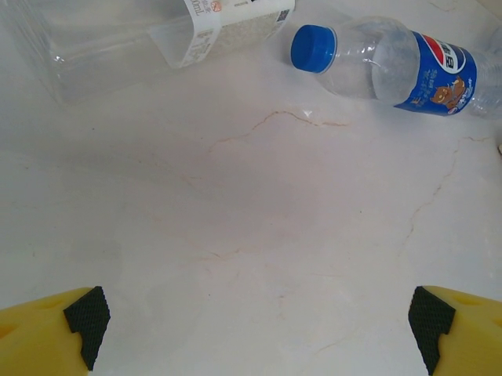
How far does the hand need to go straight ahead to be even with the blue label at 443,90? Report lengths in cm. Measured along the approach axis, the fingertips are short of the blue label at 443,90 by 19.4 centimetres.
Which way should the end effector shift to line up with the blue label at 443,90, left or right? From the hand's current position, the blue label at 443,90 is to the right.
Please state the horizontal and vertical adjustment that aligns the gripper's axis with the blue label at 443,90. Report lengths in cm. The alignment correction needed for the blue label at 443,90 in gripper coordinates is 15.6 centimetres to the right and 3.5 centimetres up.
